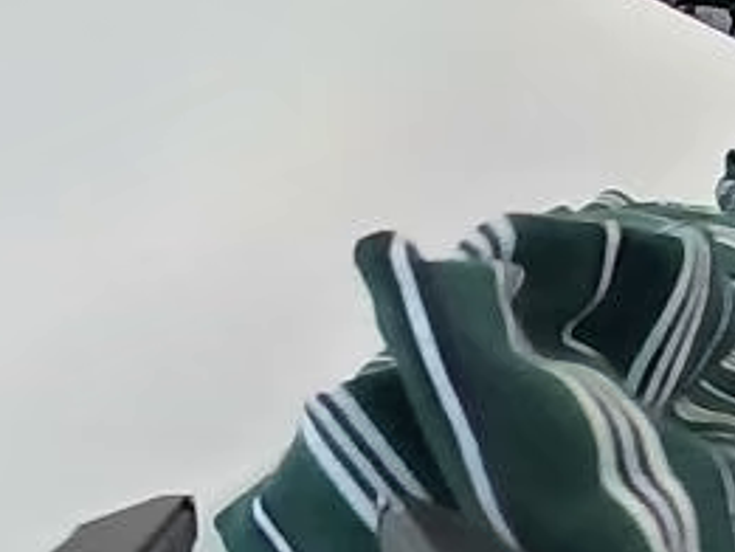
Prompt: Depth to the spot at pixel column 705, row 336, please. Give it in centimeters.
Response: 17.0

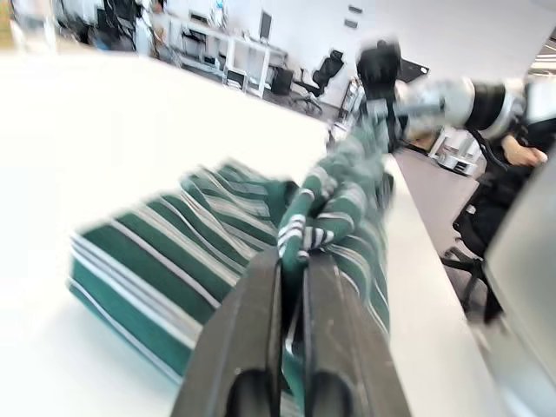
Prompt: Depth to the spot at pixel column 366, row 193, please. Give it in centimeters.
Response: 11.5

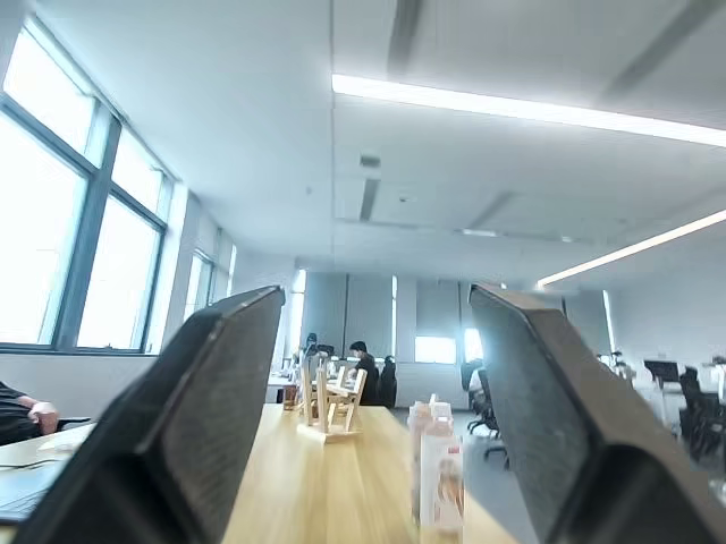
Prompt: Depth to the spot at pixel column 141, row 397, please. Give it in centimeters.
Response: 6.7

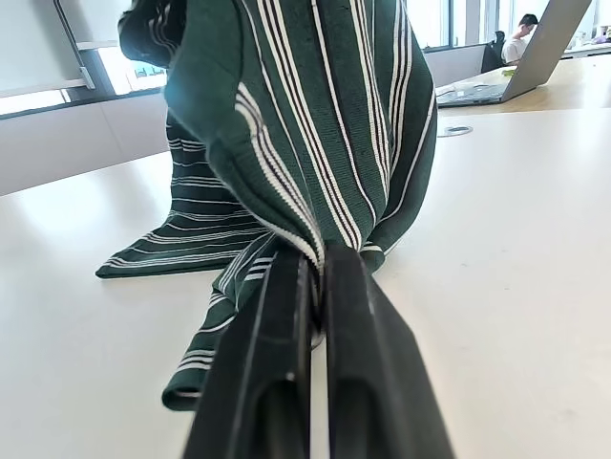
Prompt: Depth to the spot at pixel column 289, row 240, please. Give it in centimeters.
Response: 8.5

